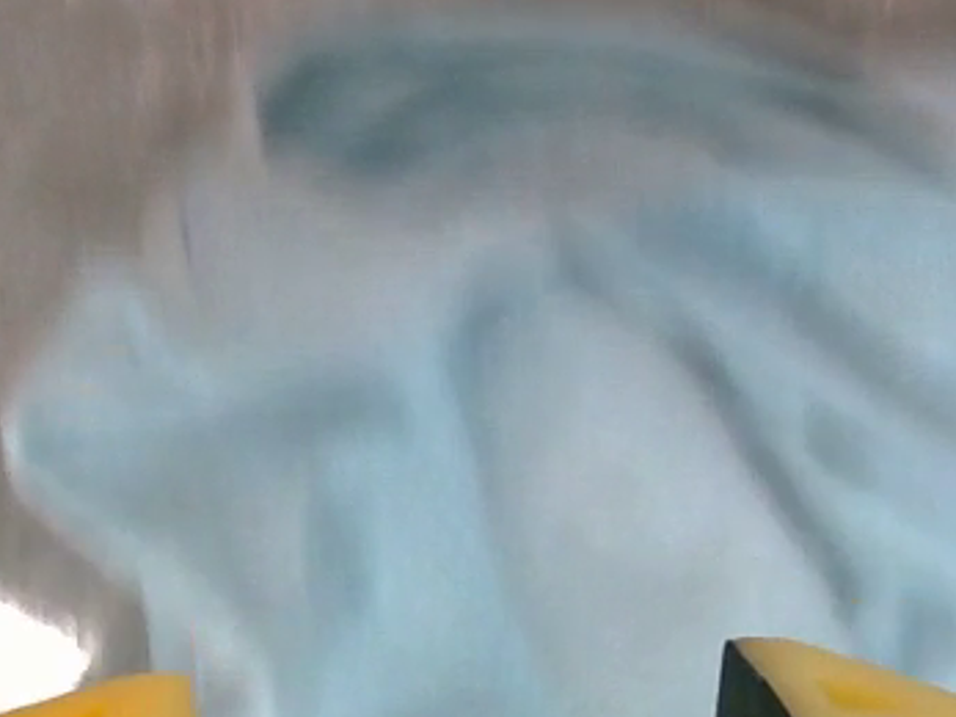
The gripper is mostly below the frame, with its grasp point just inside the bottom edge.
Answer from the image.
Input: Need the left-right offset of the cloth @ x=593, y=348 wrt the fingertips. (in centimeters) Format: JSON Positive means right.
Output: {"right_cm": 2.1}
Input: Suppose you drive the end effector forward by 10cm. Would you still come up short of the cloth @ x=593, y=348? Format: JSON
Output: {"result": false}
